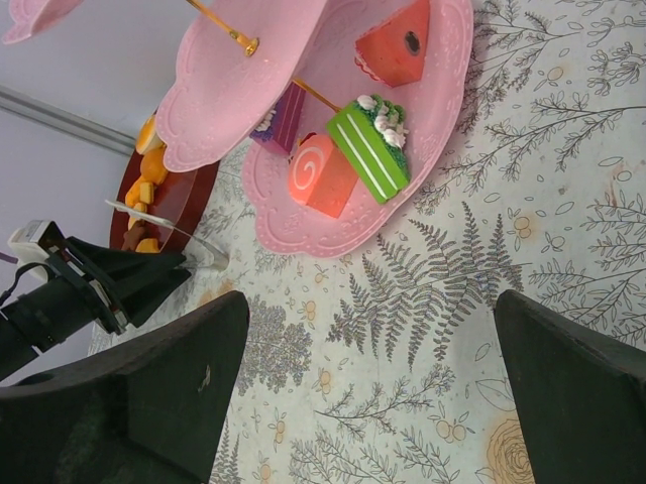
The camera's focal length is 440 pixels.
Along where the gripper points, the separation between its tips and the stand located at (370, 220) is 13.5cm.
